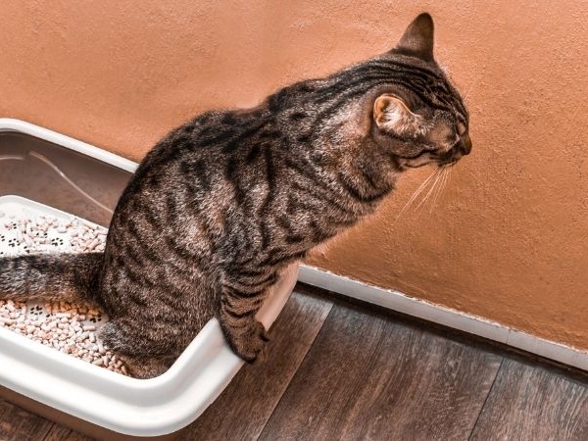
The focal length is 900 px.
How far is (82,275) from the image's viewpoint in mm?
1671

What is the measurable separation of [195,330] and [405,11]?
0.66 metres

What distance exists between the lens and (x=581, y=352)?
1745 millimetres

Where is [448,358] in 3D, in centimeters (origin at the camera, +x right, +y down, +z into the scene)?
(31, 28, 180)

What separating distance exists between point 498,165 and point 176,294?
0.60 meters

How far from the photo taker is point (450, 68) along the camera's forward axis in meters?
1.47

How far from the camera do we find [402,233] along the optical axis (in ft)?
5.62

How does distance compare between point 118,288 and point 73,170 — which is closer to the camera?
point 118,288

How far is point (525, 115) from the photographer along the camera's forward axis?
1471 millimetres

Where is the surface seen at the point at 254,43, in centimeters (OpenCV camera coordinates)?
(-7, -31, 160)

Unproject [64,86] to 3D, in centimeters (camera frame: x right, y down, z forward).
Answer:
(-48, -28, 186)

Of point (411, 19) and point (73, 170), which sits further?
point (73, 170)

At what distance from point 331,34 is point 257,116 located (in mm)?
195

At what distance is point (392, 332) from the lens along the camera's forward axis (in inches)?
72.3

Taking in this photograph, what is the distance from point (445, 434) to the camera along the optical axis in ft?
5.49

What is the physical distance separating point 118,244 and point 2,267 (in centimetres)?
26

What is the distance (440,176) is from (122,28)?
664 mm

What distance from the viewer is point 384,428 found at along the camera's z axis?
5.50 ft

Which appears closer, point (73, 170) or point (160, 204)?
point (160, 204)

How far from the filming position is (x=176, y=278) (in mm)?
1516

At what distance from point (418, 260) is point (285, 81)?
17.2 inches
